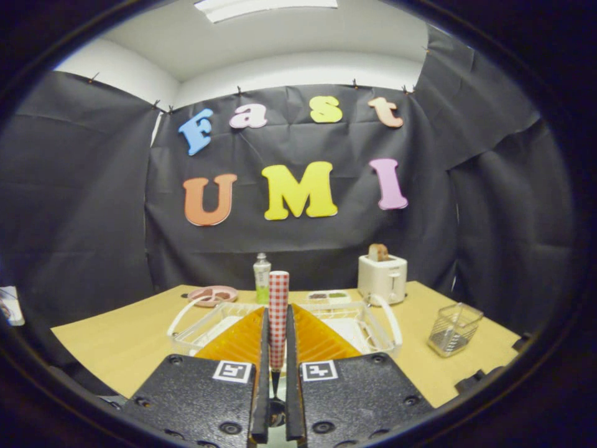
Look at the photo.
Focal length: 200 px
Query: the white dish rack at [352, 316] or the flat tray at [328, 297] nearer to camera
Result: the white dish rack
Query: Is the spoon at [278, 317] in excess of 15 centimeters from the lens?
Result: no
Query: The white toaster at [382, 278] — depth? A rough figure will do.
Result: around 59 centimeters
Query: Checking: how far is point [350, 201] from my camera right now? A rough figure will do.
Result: around 96 centimeters
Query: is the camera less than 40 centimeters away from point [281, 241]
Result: no
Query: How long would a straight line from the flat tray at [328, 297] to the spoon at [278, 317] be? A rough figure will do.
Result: around 66 centimeters
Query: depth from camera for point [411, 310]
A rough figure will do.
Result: around 50 centimeters
